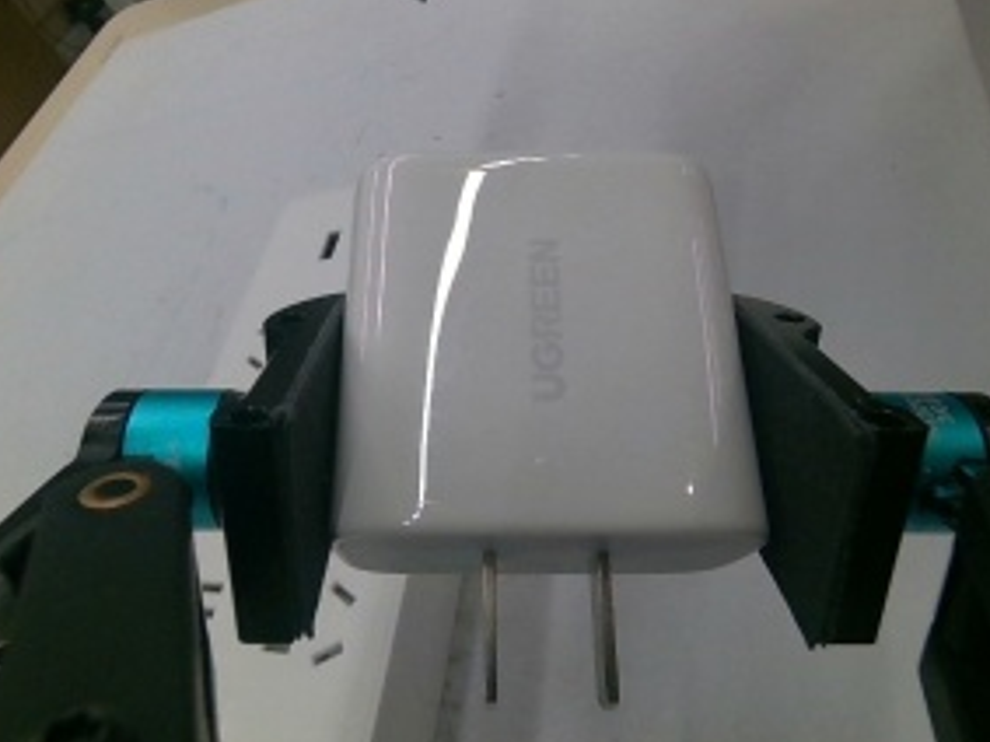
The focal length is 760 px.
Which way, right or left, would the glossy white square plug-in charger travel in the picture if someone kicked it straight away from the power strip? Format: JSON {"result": "right"}
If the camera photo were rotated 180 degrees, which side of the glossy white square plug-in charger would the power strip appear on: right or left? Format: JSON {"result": "right"}
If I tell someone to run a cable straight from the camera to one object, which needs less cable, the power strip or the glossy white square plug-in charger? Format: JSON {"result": "the glossy white square plug-in charger"}
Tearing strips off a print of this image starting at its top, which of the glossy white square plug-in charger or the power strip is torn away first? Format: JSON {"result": "the glossy white square plug-in charger"}
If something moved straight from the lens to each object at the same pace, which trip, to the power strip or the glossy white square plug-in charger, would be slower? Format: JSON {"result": "the power strip"}
